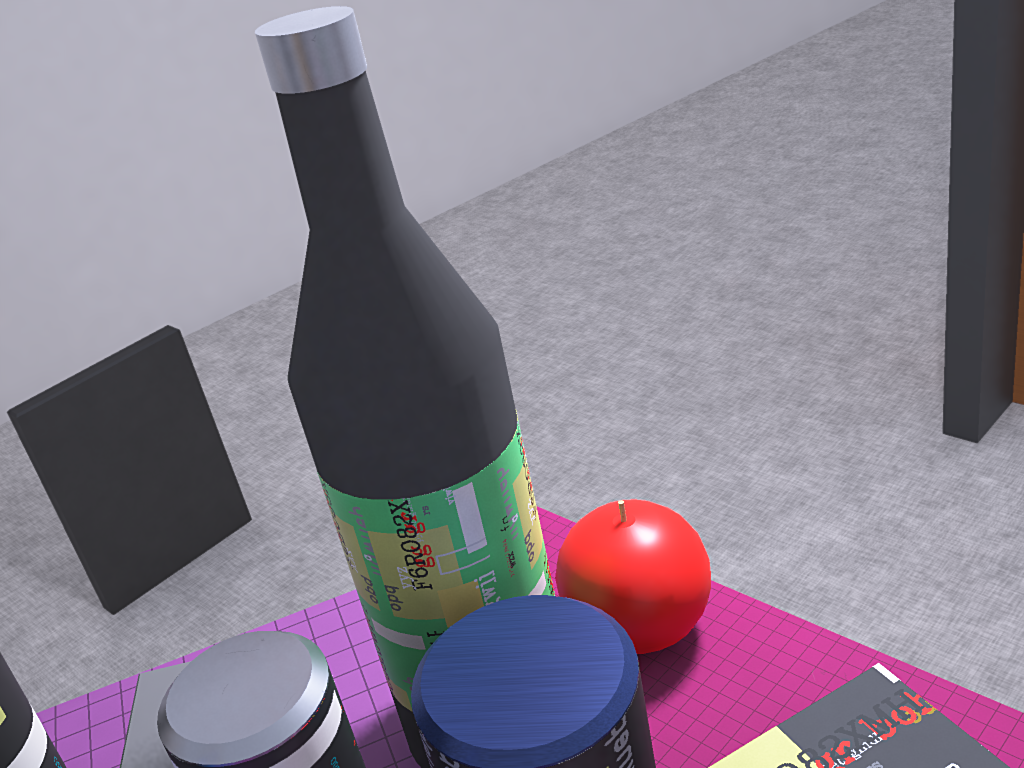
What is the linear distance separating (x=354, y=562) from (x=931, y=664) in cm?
136.3

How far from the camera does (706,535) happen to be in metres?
1.88

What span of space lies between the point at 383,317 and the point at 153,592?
5.968 ft

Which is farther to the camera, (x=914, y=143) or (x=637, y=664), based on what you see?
(x=914, y=143)

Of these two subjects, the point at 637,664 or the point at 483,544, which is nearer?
the point at 637,664

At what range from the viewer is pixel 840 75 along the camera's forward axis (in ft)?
12.40

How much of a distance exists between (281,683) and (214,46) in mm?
2675

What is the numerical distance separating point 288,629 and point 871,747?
0.29 meters

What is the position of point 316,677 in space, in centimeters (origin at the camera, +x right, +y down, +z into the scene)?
(-5.9, 8.9, 33.2)

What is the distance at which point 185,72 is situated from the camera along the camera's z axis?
8.920 ft

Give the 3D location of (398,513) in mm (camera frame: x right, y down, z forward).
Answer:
(-39, 44, 376)

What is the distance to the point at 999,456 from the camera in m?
1.92

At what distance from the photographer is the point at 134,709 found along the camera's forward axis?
457mm

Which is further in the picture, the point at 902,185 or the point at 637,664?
the point at 902,185

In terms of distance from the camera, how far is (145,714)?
45.4cm

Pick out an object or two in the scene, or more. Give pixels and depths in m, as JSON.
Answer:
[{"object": "bottle", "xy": [395, 373], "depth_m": 0.353}]

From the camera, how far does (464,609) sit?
40.0cm

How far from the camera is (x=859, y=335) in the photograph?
7.655 ft
